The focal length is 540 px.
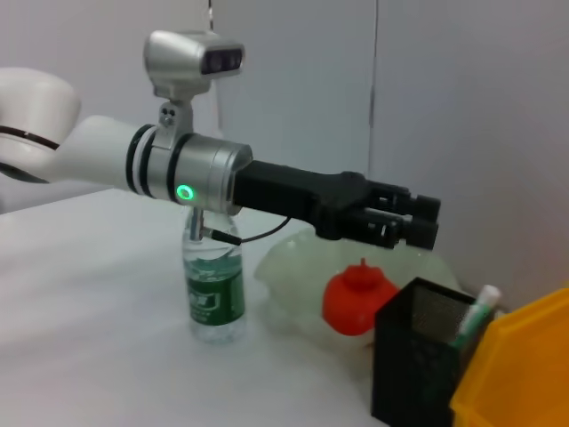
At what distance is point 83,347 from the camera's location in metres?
0.566

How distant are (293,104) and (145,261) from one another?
33.3cm

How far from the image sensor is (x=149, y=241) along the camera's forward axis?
0.780 m

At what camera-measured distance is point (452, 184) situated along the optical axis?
63.3cm

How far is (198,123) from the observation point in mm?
1025

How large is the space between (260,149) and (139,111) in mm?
222

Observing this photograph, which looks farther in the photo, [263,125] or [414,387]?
[263,125]

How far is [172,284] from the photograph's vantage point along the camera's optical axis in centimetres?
67.5

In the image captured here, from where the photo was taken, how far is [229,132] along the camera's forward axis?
1037 millimetres

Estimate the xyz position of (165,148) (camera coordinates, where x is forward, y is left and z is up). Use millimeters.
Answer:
(434, 100, 54)

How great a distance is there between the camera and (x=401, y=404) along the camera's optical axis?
17.49 inches

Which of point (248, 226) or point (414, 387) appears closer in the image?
point (414, 387)

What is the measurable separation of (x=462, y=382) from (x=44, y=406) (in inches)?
14.36

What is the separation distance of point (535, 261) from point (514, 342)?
0.629 feet

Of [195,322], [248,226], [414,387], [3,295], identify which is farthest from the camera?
[248,226]

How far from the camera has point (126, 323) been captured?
60.2 cm

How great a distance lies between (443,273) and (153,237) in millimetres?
417

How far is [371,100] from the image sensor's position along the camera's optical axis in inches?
27.77

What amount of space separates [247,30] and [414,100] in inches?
14.81

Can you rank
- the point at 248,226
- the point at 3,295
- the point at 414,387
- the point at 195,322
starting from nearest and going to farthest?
the point at 414,387, the point at 195,322, the point at 3,295, the point at 248,226

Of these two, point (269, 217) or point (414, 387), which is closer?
point (414, 387)

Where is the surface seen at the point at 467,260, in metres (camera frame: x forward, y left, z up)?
(0.643, -0.210, -0.054)

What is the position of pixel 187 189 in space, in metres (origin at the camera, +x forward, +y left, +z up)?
(0.435, 0.083, 0.021)
